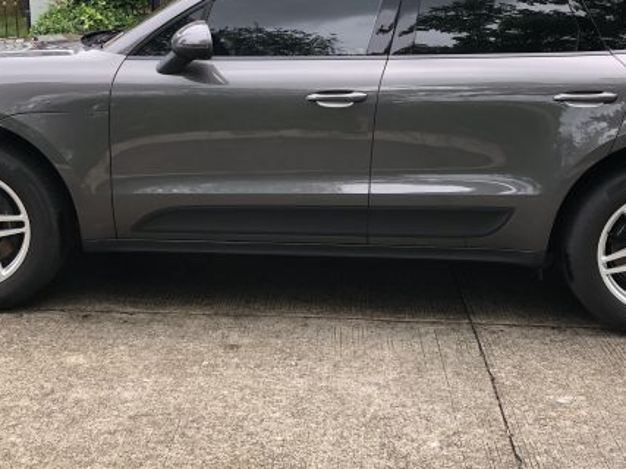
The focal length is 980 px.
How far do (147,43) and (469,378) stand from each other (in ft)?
6.69

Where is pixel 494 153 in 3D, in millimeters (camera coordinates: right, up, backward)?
(785, 352, -4215)

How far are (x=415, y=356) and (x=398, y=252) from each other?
501 mm

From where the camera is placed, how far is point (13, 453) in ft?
11.0

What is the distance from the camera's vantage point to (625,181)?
4185 mm

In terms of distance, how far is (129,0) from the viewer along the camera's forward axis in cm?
964

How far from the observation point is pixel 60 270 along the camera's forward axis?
5026mm

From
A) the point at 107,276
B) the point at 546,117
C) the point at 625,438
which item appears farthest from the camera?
the point at 107,276

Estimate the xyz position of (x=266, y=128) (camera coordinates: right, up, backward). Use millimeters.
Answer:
(-205, 466, -4271)

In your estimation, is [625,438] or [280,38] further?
[280,38]

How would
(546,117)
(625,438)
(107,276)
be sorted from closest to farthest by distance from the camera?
(625,438), (546,117), (107,276)

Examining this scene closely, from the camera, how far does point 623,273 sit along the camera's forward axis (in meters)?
4.34

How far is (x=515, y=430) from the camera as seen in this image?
11.6 feet

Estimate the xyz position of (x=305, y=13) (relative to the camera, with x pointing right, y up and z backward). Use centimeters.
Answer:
(-3, 100, -438)

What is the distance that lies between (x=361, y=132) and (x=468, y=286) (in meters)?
1.25

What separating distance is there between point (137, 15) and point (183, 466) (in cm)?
721

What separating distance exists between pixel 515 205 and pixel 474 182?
20cm

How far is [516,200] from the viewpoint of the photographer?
4.24 m

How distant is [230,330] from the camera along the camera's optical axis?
4.45 meters

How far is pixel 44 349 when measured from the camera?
13.8 feet

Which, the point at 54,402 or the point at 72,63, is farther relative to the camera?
the point at 72,63

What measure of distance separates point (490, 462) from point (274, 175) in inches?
63.8
